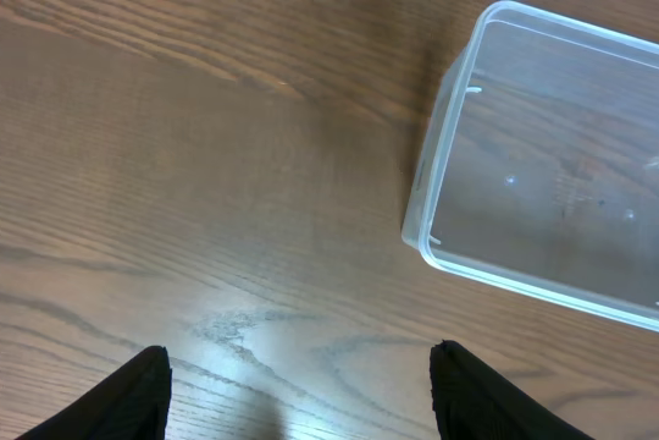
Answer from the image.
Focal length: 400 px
**Question:** Should you shift left or right to be lined up with the container at pixel (555, 212)?
(A) right (B) left
**Answer:** A

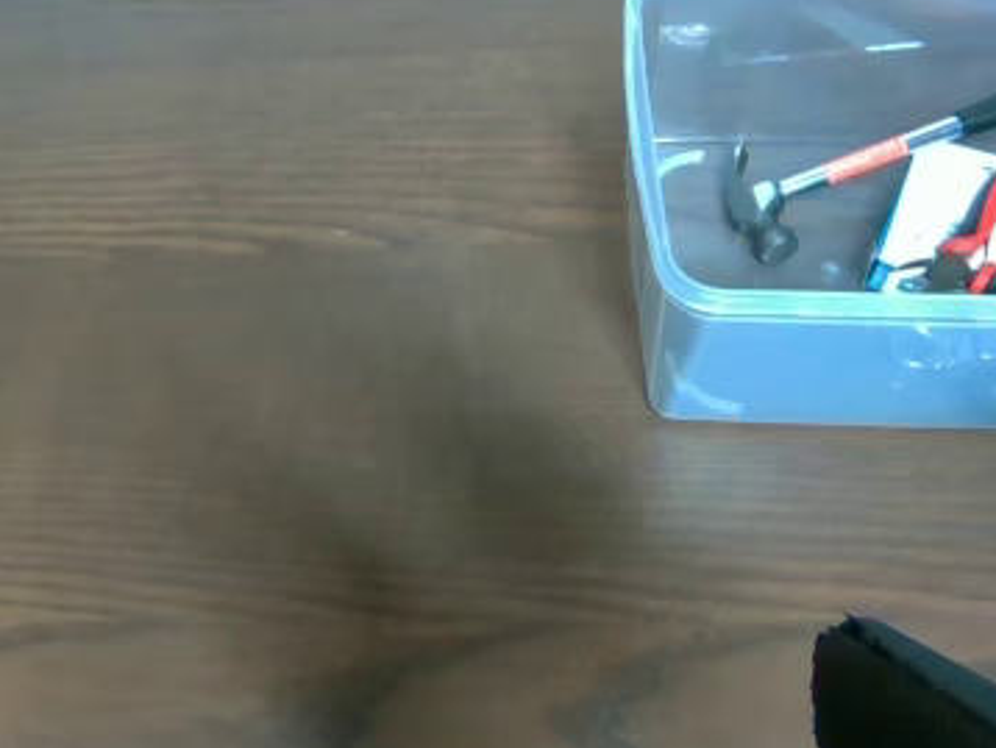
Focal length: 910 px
**Question:** Should you shift left or right to be lined up with the container at pixel (805, 51)?
(A) right (B) left
**Answer:** A

